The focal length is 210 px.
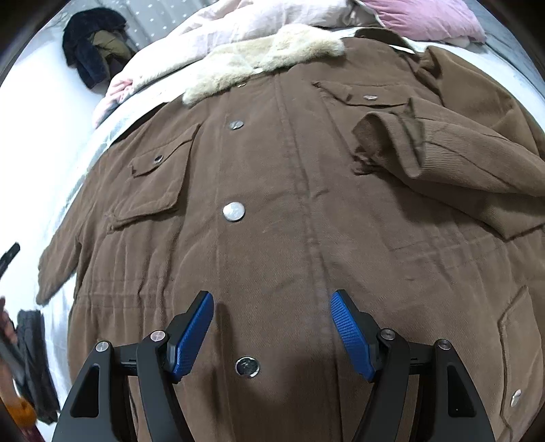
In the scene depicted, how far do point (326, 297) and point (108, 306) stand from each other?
0.200 metres

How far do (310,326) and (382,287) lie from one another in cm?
4.8

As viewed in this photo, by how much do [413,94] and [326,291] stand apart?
0.223 metres

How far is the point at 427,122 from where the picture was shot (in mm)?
92

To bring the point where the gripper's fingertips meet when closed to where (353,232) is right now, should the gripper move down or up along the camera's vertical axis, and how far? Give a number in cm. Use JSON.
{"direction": "up", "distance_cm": 4.1}

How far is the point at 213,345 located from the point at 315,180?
135mm

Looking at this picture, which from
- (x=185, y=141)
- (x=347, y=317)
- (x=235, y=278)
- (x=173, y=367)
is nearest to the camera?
(x=173, y=367)

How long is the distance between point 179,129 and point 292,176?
195 mm

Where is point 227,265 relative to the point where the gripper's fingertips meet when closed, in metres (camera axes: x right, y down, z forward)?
(-0.032, -0.018, 0.012)

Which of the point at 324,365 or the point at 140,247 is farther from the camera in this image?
the point at 140,247

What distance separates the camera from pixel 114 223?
18.3 cm

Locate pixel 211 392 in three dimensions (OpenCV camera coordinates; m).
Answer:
(-0.040, 0.100, 0.106)

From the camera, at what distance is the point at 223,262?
143mm

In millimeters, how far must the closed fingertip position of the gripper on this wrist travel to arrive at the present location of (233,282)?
29

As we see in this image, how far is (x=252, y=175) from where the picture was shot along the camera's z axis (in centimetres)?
16.7

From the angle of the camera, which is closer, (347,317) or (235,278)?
(347,317)

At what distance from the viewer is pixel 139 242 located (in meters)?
0.174

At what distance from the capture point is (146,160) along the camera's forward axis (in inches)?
8.93

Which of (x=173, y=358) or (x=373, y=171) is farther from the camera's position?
(x=373, y=171)

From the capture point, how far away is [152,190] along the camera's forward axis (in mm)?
196

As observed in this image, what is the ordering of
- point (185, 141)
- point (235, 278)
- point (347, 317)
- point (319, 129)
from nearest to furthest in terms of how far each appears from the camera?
point (347, 317) < point (235, 278) < point (319, 129) < point (185, 141)

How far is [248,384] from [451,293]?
5.37 inches

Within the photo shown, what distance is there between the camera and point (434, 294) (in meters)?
0.096

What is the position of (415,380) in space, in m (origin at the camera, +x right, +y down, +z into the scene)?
(0.082, 0.082, 0.080)

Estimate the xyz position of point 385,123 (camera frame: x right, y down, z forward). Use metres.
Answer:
(0.068, -0.070, 0.101)

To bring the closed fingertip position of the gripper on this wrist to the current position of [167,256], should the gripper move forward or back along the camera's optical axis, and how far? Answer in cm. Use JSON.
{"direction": "forward", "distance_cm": 2.9}

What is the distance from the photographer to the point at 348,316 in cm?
8.8
